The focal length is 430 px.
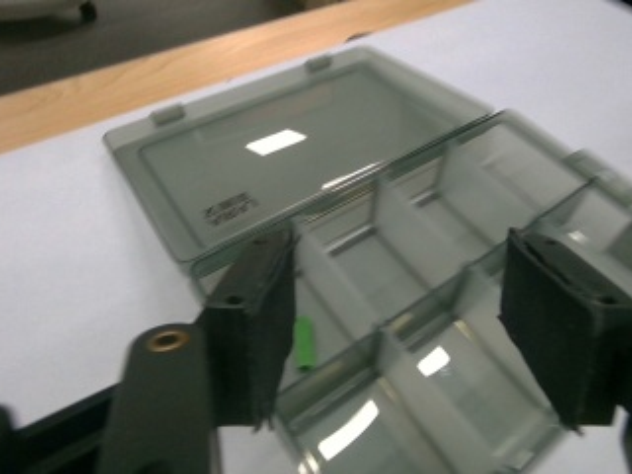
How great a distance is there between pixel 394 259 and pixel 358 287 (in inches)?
1.02

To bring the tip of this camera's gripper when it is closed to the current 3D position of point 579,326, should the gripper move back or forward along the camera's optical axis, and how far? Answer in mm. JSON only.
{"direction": "back", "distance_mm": 42}

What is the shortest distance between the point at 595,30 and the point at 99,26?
1606 mm

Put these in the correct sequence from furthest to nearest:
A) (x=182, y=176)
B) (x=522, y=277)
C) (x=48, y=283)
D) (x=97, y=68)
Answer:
(x=97, y=68) → (x=182, y=176) → (x=48, y=283) → (x=522, y=277)

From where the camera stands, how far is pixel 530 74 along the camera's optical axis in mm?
335

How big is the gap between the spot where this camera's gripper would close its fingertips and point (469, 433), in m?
0.070

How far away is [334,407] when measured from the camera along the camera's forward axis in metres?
0.180

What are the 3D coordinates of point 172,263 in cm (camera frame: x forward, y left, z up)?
(22.7, 7.3, -1.4)

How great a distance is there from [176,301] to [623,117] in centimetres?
33.4

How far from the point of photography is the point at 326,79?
0.316m

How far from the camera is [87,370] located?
0.636ft

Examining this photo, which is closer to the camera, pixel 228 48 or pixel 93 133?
pixel 93 133

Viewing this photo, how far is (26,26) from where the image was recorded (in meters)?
1.520

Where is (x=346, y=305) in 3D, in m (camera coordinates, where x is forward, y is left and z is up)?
(0.184, -0.013, -0.029)

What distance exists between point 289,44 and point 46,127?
0.206m

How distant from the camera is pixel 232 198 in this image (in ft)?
0.757

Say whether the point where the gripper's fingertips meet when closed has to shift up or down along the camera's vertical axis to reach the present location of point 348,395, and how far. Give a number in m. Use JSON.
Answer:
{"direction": "down", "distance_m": 0.061}

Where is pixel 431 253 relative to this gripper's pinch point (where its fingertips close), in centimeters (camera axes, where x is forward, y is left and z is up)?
(8.4, -3.4, 0.0)

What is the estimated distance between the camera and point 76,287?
21.9 cm

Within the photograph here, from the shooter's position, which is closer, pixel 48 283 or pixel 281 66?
pixel 48 283

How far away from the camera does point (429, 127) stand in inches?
11.02

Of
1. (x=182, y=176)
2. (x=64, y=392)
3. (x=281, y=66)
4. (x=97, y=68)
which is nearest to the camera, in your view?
(x=64, y=392)

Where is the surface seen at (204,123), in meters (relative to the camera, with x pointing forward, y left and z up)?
(0.285, 0.071, 0.073)

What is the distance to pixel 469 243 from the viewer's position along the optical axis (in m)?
0.232

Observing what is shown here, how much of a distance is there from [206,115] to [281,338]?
0.230m

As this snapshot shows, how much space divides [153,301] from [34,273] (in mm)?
63
